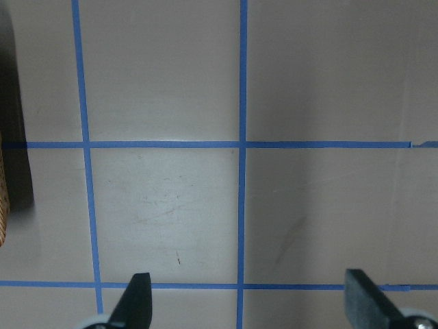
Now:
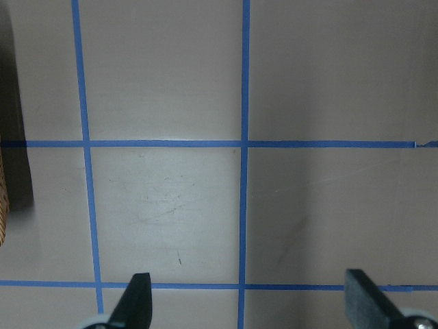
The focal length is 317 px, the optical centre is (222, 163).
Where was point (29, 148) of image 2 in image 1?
[29, 149]
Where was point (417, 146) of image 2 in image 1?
[413, 146]
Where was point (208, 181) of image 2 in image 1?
[207, 181]
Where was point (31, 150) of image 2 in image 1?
[31, 151]
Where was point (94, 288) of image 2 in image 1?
[93, 288]
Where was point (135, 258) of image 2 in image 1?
[134, 258]
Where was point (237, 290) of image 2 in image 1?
[235, 290]
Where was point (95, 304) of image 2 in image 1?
[95, 304]
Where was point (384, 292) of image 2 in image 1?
[384, 291]
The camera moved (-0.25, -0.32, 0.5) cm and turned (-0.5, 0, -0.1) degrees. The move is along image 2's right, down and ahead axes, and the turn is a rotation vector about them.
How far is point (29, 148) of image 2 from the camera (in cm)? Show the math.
In image 1: (29, 149)
Lens distortion: small
Without the rotation = (29, 149) rotated by (0.5, 0, 0.1) degrees = (29, 146)
Parallax in y = 146 - 148 = -2 px, too small to triangulate
Estimated depth ~ 48.4 cm
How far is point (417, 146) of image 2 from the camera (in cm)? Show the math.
In image 1: (413, 146)
Lens distortion: small
Without the rotation = (413, 146) rotated by (0.5, 0, 0.1) degrees = (413, 144)
Parallax in x = 413 - 417 = -4 px, too small to triangulate
Estimated depth ~ 47.0 cm
